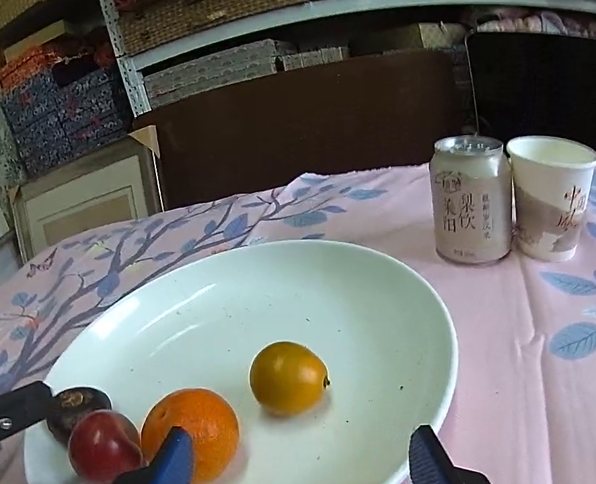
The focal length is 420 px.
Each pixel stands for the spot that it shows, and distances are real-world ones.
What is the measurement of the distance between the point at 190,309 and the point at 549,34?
99.5 centimetres

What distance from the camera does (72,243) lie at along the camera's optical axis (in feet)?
1.937

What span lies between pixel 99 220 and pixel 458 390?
1.244m

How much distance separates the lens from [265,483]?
168 millimetres

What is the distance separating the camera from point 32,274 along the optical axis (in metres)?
0.543

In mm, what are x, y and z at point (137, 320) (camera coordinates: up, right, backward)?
(-58, -126, -303)

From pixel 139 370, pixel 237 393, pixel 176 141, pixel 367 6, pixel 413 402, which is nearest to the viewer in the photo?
pixel 413 402

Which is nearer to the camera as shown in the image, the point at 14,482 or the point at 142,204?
the point at 14,482

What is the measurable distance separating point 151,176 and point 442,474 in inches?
46.71

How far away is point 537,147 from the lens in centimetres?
29.5

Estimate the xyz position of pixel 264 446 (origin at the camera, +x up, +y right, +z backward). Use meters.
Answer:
(-0.102, -0.017, -0.189)

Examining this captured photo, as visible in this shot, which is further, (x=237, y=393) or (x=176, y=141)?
(x=176, y=141)

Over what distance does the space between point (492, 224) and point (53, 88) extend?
1490 mm

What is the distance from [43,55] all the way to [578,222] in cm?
164.6

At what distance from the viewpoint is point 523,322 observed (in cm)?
23.3

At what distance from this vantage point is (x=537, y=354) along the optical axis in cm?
20.6

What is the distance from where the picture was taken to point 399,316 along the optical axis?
240 millimetres

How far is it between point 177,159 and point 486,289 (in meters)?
1.049

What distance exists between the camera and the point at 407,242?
0.362 metres

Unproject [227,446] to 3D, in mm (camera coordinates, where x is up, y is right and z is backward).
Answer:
(-89, -32, -165)

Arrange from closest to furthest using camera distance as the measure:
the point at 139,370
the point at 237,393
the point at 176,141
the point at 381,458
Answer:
the point at 381,458
the point at 237,393
the point at 139,370
the point at 176,141

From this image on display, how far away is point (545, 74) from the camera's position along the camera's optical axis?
81.4cm
